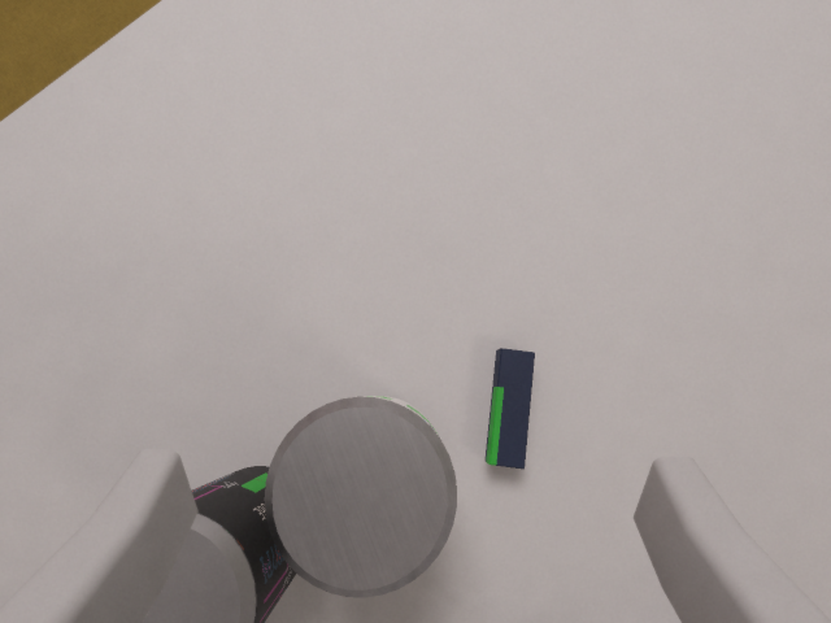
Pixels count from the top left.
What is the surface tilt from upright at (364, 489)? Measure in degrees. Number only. 90
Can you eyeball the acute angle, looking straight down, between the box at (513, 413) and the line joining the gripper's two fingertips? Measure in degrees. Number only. 84
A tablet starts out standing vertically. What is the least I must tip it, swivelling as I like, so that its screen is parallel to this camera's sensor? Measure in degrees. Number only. 81
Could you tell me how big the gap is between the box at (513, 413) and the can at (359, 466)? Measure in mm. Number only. 25
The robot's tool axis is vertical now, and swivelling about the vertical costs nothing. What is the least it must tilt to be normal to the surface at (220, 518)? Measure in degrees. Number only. 89
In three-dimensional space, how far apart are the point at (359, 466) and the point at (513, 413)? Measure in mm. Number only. 120
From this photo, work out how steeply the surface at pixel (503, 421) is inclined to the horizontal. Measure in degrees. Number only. 0
